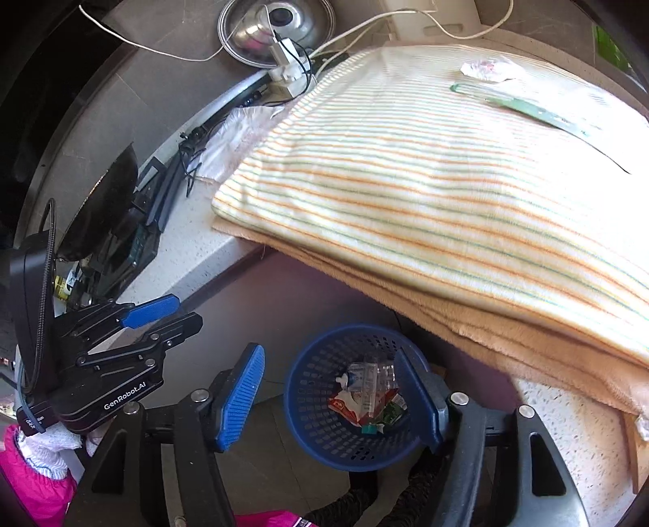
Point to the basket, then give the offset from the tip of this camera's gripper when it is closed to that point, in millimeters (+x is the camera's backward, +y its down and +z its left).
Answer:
(312, 389), offset (-332, 180, 28)

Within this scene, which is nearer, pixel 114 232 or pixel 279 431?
pixel 114 232

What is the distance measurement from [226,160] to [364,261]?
281mm

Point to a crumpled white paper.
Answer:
[486, 69]

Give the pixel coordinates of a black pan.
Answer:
(104, 203)

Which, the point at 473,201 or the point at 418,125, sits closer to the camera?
the point at 473,201

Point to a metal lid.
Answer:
(275, 24)

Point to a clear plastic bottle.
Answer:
[372, 373]

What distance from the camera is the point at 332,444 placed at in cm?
38.8

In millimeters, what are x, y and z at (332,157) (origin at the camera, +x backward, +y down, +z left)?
(-205, -110, -6)

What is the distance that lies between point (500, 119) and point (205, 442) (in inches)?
11.40

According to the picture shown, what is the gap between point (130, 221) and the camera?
365 millimetres

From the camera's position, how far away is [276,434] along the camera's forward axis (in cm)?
87.2

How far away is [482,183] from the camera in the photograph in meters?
0.130

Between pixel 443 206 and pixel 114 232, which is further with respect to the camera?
pixel 114 232

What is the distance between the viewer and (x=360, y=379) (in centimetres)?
52.9

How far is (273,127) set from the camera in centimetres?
29.0

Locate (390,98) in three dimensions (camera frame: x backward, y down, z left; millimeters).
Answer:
(-222, -207, -73)

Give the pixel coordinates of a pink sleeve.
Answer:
(33, 486)

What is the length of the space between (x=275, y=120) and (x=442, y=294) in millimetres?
330

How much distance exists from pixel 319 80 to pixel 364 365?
60.1cm

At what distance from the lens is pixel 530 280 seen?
9.9 cm

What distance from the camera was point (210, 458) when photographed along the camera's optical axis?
5.0 centimetres
